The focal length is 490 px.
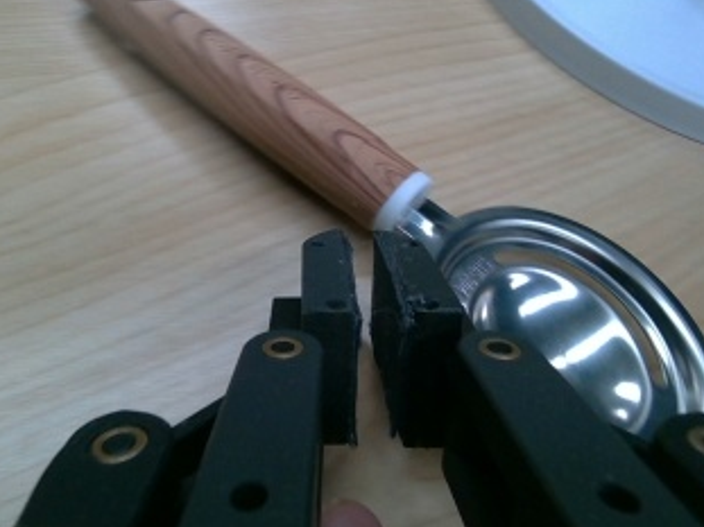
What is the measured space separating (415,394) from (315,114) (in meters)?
0.074

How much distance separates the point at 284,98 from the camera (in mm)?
121

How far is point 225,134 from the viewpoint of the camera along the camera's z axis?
0.135 meters

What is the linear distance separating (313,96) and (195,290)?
0.190ft

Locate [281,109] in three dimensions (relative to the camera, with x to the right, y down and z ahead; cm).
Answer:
(-1.7, -3.8, 11.9)

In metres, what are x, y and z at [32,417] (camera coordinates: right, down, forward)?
(-0.060, 0.029, 0.088)

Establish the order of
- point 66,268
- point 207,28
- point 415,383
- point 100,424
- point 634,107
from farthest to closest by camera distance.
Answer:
point 634,107 > point 207,28 > point 66,268 > point 415,383 > point 100,424

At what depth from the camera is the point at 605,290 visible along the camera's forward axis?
4.63 inches

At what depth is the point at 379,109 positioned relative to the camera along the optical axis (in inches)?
6.18

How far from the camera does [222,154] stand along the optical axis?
0.431ft

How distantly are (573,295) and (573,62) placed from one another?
0.118 m

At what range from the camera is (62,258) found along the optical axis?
105 millimetres

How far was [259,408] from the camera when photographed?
5.9 cm

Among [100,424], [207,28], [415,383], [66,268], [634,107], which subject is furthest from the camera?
[634,107]

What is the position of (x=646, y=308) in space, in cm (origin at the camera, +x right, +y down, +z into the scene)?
(6.5, 1.0, 11.4)

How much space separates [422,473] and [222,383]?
0.045 meters

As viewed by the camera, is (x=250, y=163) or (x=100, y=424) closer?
(x=100, y=424)

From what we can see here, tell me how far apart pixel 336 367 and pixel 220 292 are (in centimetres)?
4.5

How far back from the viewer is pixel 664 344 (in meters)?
0.110

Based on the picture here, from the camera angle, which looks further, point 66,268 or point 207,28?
point 207,28

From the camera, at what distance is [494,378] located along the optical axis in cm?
6.7

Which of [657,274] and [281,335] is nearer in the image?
[281,335]

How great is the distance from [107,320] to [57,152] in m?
0.050
